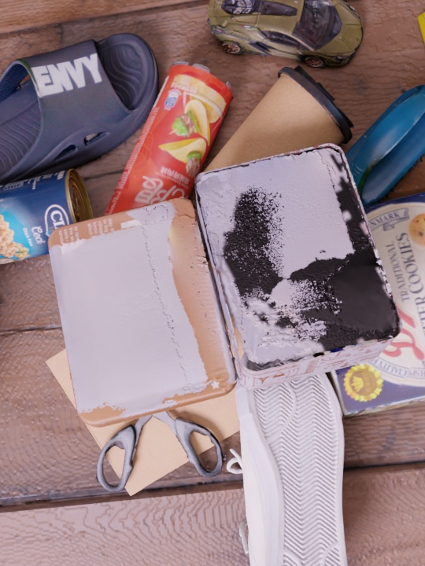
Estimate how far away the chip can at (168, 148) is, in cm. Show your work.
Opposite edges: (199, 64), (132, 209)
Actual size parallel to the image plane ≈ 15.3 cm
Size in the image = √((199 − 132)² + (209 − 64)²) = 160 px
Focal length ≈ 720 px
Depth = focal length × actual size ÷ size in the image = 720 × 15.3 ÷ 160 = 68.8 cm
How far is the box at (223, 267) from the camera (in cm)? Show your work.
Opposite edges: (62, 321), (375, 245)
Actual size parallel to the image plane ≈ 26.4 cm
Size in the image = √((375 − 62)² + (321 − 245)²) = 322 px
Depth = focal length × actual size ÷ size in the image = 720 × 26.4 ÷ 322 = 59.0 cm
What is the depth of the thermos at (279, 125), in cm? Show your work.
Opposite edges: (206, 167), (351, 137)
Actual size parallel to the image plane ≈ 13.9 cm
Size in the image = √((351 − 206)² + (167 − 137)²) = 148 px
Depth = focal length × actual size ÷ size in the image = 720 × 13.9 ÷ 148 = 67.6 cm
